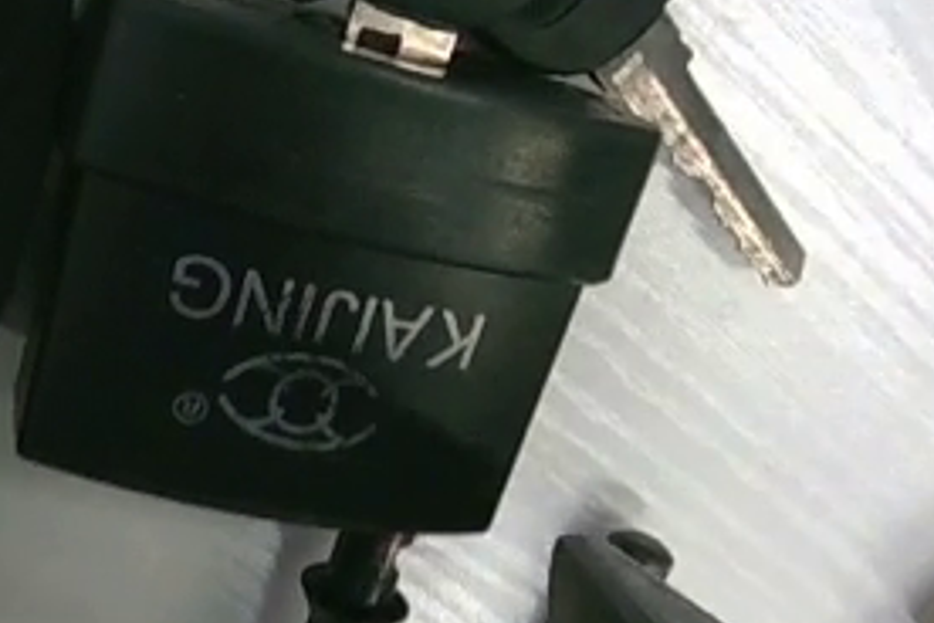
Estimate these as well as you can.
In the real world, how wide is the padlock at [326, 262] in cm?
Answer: Something like 5.1 centimetres.
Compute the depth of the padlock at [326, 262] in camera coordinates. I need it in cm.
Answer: Roughly 12.2 centimetres.
